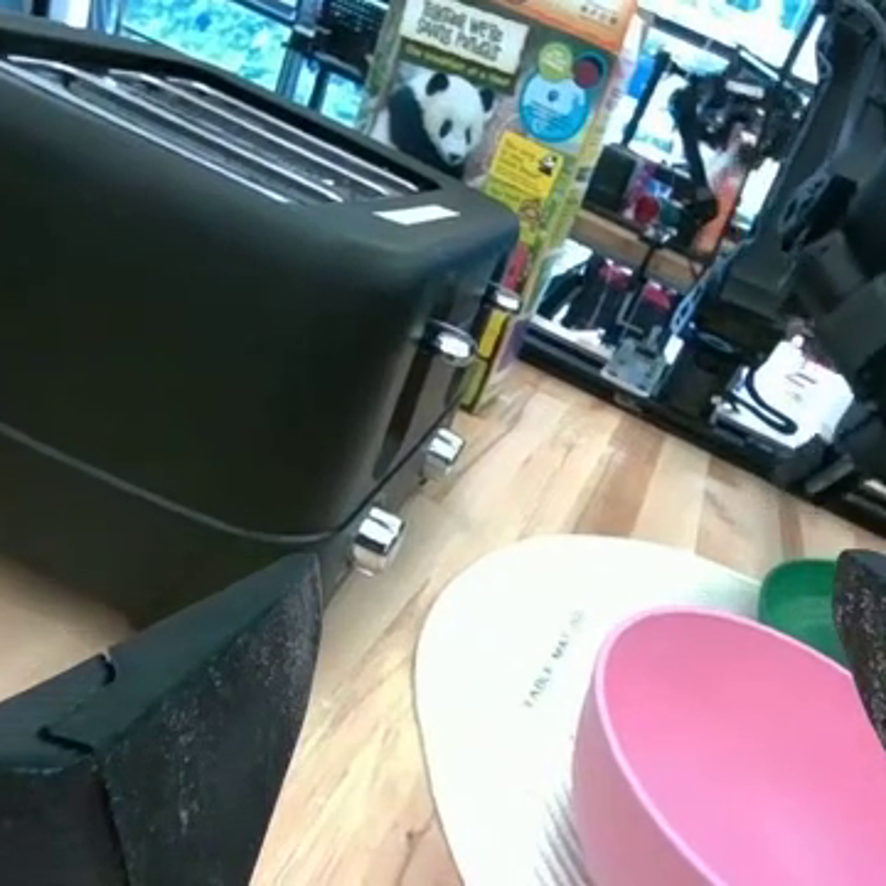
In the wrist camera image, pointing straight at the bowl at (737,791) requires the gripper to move down.
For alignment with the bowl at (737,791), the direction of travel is right.
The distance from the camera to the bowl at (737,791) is 319 millimeters.
